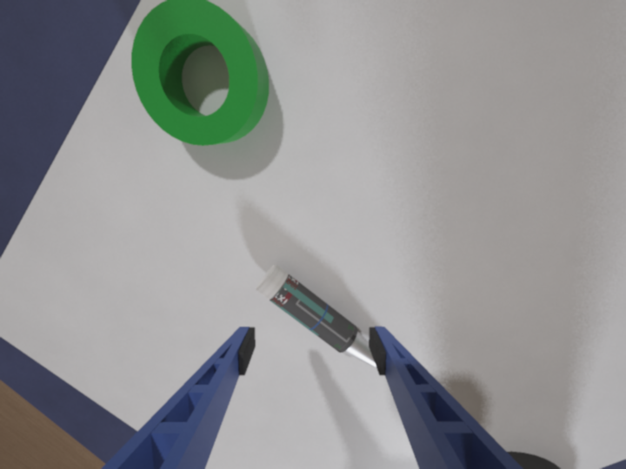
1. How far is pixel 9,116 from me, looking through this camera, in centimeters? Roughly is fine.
16 centimeters
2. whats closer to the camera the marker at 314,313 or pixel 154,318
the marker at 314,313
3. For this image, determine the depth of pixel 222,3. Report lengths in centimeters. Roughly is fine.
13 centimeters
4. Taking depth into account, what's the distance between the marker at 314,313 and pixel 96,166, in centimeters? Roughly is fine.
15 centimeters
